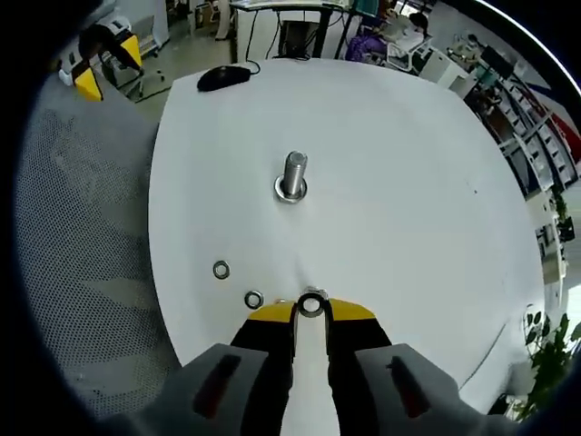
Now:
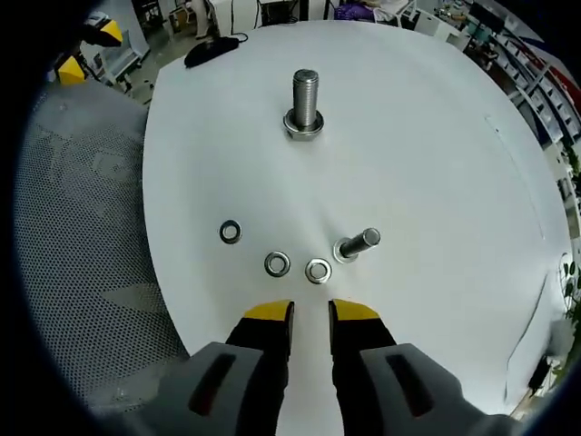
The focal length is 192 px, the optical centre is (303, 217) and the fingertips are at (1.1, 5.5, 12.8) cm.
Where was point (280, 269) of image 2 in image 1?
[255, 304]
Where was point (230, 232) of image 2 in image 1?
[221, 270]
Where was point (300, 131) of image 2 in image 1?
[286, 197]
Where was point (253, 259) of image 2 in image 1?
[236, 294]
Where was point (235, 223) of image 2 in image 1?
[225, 264]
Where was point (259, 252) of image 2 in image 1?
[241, 290]
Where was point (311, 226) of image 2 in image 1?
[287, 274]
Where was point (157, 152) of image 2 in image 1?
[163, 180]
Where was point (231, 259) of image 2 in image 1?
[219, 291]
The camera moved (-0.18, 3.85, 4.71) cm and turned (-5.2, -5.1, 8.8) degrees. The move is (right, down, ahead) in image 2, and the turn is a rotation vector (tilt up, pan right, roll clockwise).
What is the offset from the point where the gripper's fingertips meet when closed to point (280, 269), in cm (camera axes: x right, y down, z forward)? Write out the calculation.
Same point in image 1: (255, 304)
Lens distortion: too large to triangulate
Depth ≈ 14.2 cm
Right of the camera ≈ -1.8 cm
Down from the camera ≈ 4.0 cm
From the fingertips = (right, down, depth) - fingertips = (-1.8, 4.0, 14.2) - (1.1, 5.5, 12.8) = (-2.9, -1.5, 1.4) cm
If I closed now, would that point be between the fingertips? maybe
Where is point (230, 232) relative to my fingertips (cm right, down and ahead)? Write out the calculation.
Same point in image 1: (221, 270)
Lens distortion: too large to triangulate
Depth ≈ 15.0 cm
Right of the camera ≈ -6.1 cm
Down from the camera ≈ 1.2 cm
From the fingertips = (right, down, depth) - fingertips = (-6.1, 1.2, 15.0) - (1.1, 5.5, 12.8) = (-7.2, -4.3, 2.2) cm
If I closed now, would that point be between the fingertips? no
